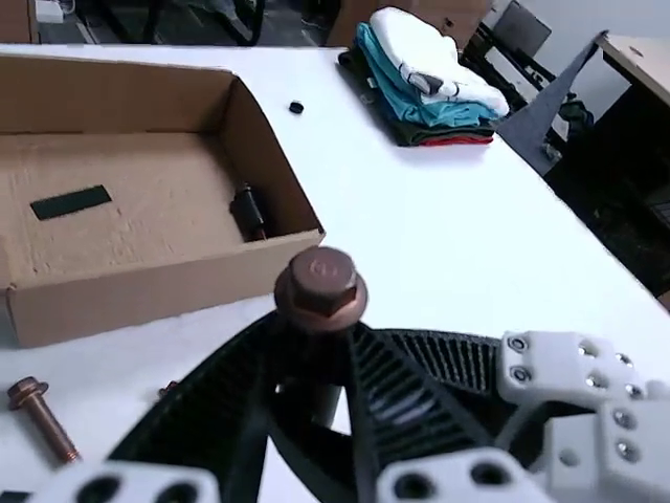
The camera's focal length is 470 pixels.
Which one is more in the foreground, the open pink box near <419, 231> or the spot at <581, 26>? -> open pink box not visible
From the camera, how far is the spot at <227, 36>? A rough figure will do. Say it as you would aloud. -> two hundred thirty-eight centimetres
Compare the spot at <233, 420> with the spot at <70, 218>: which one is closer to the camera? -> the spot at <233, 420>
